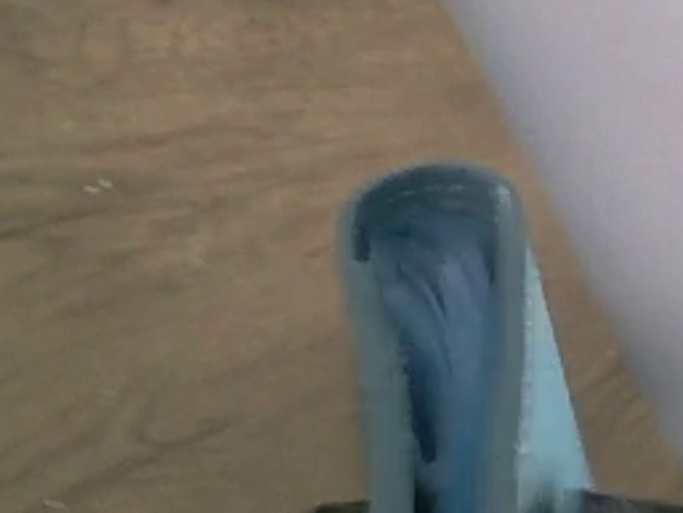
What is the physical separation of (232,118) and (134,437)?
0.177m

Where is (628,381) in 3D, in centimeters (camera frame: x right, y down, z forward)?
(19.4, 8.4, 69.2)

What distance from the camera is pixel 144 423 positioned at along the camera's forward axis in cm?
43.5

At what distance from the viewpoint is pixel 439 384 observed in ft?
0.316

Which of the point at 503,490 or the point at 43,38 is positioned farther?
the point at 43,38

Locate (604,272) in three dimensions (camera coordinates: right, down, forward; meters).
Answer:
(0.194, 0.012, 0.754)

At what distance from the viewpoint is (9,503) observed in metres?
0.387

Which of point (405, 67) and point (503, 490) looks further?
point (405, 67)

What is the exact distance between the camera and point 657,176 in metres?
0.711

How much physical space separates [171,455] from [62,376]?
0.181 ft

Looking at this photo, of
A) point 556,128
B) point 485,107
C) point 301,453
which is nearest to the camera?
point 301,453

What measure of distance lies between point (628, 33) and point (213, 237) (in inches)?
14.12

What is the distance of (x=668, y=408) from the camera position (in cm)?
74.7

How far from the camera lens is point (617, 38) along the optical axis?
2.311 ft

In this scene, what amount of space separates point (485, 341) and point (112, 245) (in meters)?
0.375

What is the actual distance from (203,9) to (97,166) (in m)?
0.126

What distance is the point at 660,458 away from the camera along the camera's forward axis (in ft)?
2.243

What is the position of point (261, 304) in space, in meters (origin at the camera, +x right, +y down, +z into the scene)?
(-0.036, 0.022, 0.500)

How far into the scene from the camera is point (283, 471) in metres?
0.473

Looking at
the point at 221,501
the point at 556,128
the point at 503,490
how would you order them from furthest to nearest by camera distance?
the point at 556,128 > the point at 221,501 > the point at 503,490

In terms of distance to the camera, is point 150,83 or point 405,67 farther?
point 405,67

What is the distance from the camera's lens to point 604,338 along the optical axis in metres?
0.692

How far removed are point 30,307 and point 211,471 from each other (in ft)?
0.328
